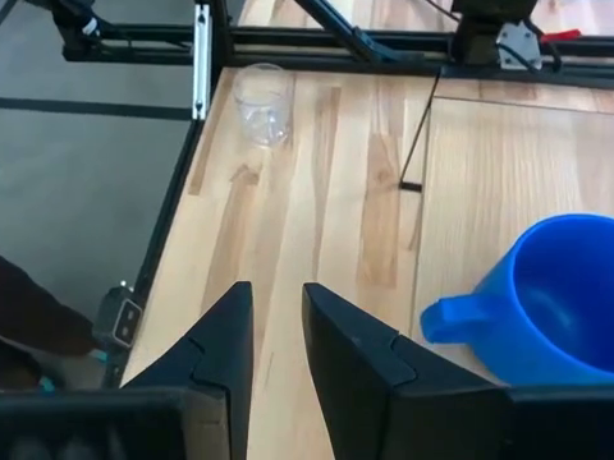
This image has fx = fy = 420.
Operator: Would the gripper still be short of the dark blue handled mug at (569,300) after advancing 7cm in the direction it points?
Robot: Yes.
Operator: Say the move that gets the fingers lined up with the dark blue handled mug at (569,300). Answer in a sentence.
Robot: Translate 19.9cm to the right and 8.1cm down.
